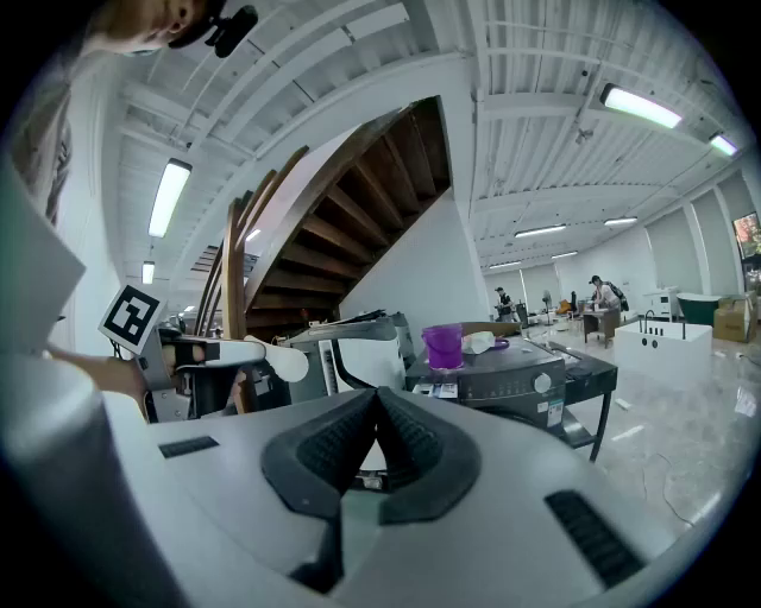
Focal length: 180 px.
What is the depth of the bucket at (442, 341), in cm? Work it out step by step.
True size ≈ 13.2 cm
Edge pixels: (427, 347), (461, 346)
Apparent size = √((461 - 427)² + (347 - 346)²) = 34 px
Depth = focal length × true size / apparent size = 180 × 13.2 / 34 = 69.9 cm
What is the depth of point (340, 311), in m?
2.397
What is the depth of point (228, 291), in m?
1.196
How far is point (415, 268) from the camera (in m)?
2.081
